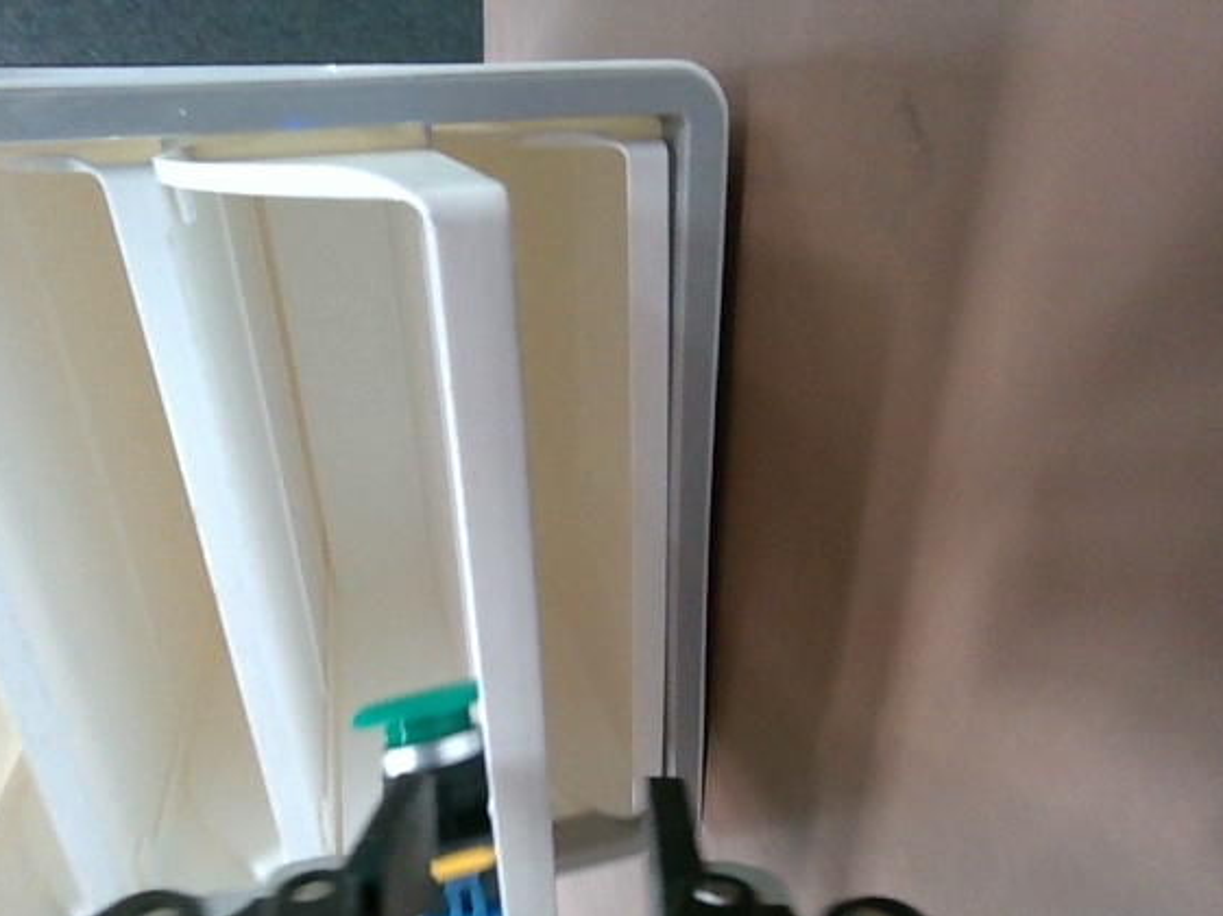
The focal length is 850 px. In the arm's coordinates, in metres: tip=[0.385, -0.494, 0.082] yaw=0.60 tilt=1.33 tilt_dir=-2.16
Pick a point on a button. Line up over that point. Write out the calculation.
Button: pixel (417, 709)
Where the gripper would land: (926, 764)
Gap right in the image ≈ -0.064 m
Gap up in the image ≈ -0.011 m, ignoring height (the point only appears above the landing spot because of the viewpoint)
Image right, in the arm's axes = (cos(yaw), sin(yaw)) = (cos(0.60), sin(0.60)) = (0.825, 0.565)
Image up, in the arm's axes = (-sin(yaw), cos(yaw)) = (-0.565, 0.825)
Move = gap right × image right + gap up × image up = -0.064 × (0.825, 0.565) + (-0.011) × (-0.565, 0.825) = (-0.047, -0.045) m
Target = tip + move = (0.385, -0.494) + (-0.047, -0.045) = (0.338, -0.539) m
Distance to move = √((-0.047)² + (-0.045)²) = 0.065 m
Already lined up (within 0.02 m)? 0.065 ≥ 0.02, so no
